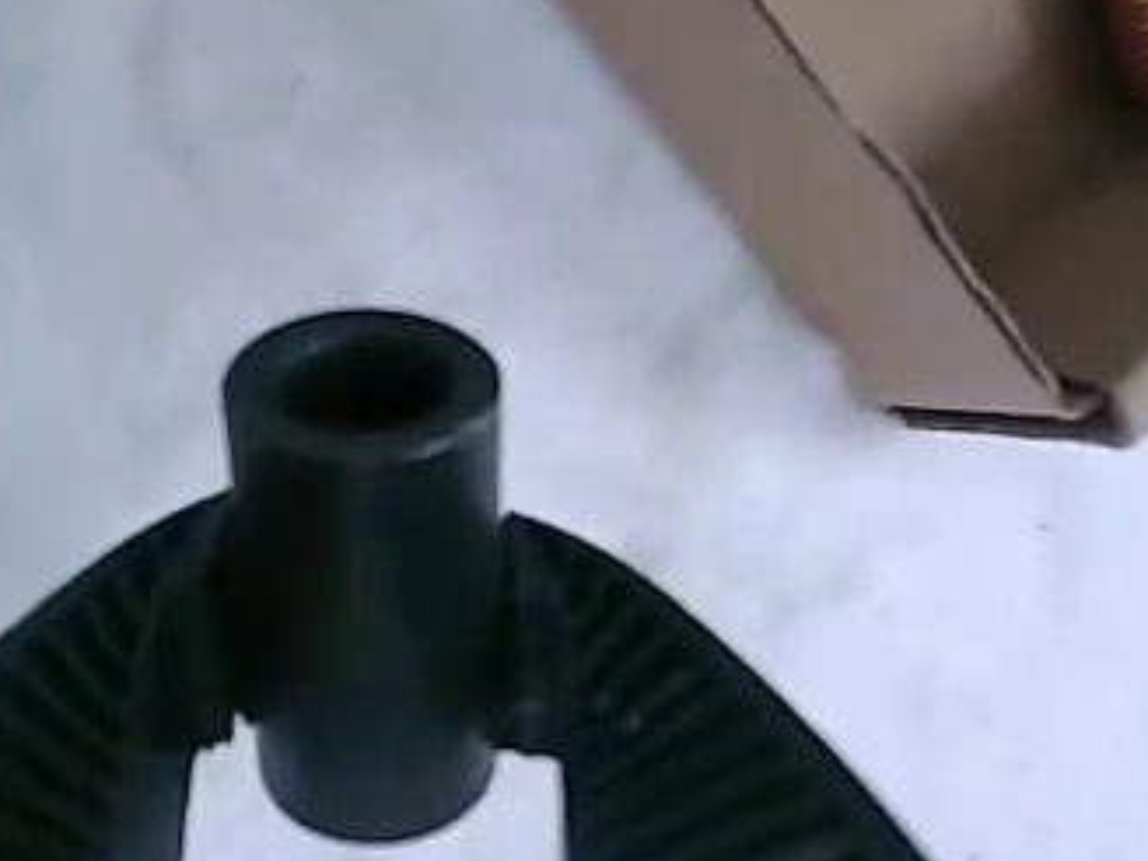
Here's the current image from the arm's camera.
**For a two-finger grasp, how wide is the short black cylindrical sleeve?**
approx. 2.2 centimeters

**Which sits in front relative to the camera, the short black cylindrical sleeve or the shallow brown cardboard box?**
the short black cylindrical sleeve

**How big is the short black cylindrical sleeve along its longest side?**
approx. 4.3 centimeters

